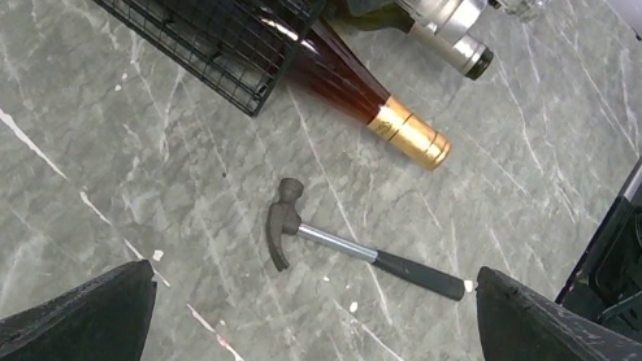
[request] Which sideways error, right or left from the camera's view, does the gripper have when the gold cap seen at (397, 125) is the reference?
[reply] left
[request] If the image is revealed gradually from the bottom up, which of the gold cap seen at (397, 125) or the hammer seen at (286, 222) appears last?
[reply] the gold cap
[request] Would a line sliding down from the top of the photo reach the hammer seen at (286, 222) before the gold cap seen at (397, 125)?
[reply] no
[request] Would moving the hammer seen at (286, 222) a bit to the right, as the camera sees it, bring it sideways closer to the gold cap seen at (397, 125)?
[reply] yes
